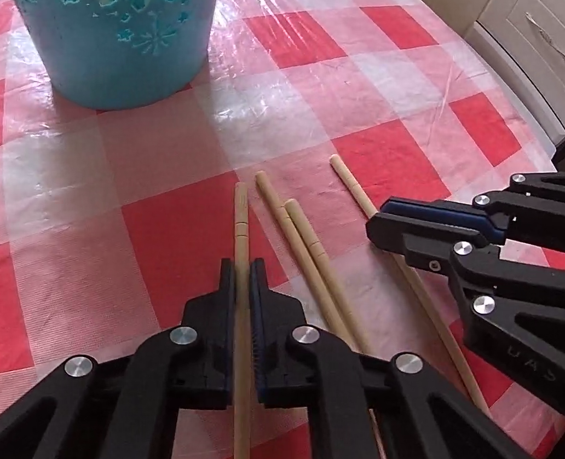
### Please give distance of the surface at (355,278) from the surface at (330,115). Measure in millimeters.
91 mm

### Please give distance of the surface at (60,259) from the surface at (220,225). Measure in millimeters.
71 mm

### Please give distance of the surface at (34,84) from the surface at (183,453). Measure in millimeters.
204 mm

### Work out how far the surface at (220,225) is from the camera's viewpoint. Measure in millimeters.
143 mm

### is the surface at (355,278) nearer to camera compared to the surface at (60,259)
no

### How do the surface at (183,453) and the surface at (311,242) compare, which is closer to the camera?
the surface at (183,453)

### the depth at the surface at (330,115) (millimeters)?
180 mm

